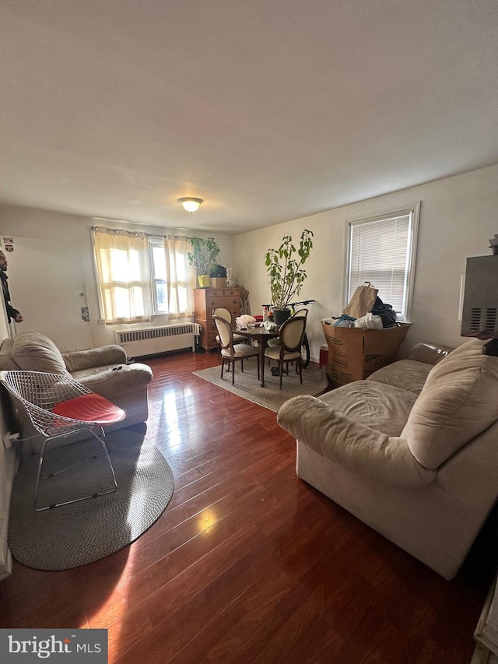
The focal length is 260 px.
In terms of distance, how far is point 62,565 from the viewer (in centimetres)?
126

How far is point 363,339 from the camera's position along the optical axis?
2930 millimetres

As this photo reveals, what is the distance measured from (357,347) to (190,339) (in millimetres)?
3337

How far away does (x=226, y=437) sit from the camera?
232 centimetres

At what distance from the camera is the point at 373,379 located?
253 cm

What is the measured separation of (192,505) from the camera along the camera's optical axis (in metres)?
1.60

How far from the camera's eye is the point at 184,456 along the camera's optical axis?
6.75 feet

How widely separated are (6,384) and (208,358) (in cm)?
341

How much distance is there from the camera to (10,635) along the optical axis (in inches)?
39.1

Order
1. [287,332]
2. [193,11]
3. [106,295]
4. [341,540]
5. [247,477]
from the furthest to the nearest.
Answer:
[106,295] → [287,332] → [247,477] → [341,540] → [193,11]

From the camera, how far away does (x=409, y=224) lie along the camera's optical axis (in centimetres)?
320

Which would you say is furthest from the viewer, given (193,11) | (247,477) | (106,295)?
(106,295)

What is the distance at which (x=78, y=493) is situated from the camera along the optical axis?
1.68m

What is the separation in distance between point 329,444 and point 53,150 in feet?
9.51

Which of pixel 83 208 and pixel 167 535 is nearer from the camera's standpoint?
pixel 167 535

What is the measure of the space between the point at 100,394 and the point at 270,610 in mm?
1827

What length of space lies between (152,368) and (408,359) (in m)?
3.72

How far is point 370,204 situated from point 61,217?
4.44m

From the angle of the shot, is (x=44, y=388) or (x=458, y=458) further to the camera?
(x=44, y=388)

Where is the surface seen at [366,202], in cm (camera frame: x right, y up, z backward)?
(160, 176, -354)

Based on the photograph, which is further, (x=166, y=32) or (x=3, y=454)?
(x=3, y=454)

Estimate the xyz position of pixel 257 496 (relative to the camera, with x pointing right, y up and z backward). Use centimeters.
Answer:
(6, -105, -166)

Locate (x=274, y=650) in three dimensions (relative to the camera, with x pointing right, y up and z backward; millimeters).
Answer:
(93, -1170, -958)
